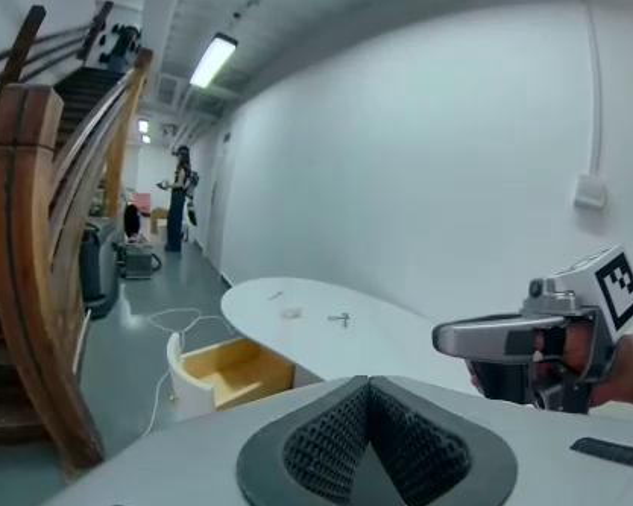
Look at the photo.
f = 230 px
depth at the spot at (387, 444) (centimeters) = 7.7
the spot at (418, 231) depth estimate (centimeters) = 86.0
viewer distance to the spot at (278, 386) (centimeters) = 62.5
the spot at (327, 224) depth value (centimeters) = 130.0
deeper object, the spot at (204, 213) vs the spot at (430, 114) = spot at (204, 213)
